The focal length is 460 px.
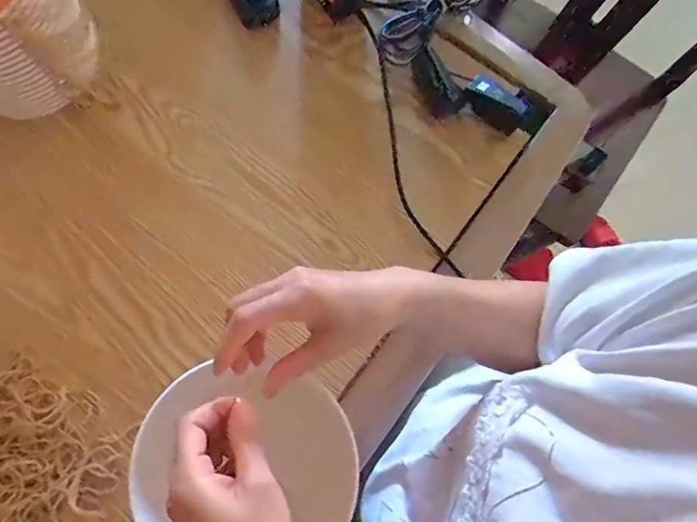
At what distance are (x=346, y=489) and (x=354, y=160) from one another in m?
0.337

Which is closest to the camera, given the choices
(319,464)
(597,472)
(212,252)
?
(597,472)

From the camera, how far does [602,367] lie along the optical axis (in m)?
0.280

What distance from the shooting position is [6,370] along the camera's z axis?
438 mm

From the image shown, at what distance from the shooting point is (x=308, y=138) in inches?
20.84

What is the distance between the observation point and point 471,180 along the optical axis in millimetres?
540

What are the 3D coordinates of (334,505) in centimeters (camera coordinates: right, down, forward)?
(-1.1, 17.4, 32.5)

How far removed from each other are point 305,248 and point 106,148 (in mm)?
254

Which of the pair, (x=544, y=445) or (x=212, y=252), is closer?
(x=544, y=445)

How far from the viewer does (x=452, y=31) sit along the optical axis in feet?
1.910

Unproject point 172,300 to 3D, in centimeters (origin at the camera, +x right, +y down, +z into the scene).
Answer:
(-18.6, 4.1, 47.4)

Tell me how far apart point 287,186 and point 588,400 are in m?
0.361

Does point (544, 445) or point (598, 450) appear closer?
point (598, 450)

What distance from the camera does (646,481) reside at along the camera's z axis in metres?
0.228

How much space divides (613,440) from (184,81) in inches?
20.95

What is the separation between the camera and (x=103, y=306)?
1.539ft

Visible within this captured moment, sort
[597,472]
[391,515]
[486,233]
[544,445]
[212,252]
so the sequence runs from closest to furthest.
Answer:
[597,472]
[544,445]
[391,515]
[212,252]
[486,233]

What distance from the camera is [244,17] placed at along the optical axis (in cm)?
54.9

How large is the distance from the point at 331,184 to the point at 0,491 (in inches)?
17.26

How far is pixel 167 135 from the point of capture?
0.513 meters

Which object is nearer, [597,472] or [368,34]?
[597,472]

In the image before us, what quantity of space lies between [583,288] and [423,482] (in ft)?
0.692

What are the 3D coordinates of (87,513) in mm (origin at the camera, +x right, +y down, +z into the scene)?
(-242, 233, 409)
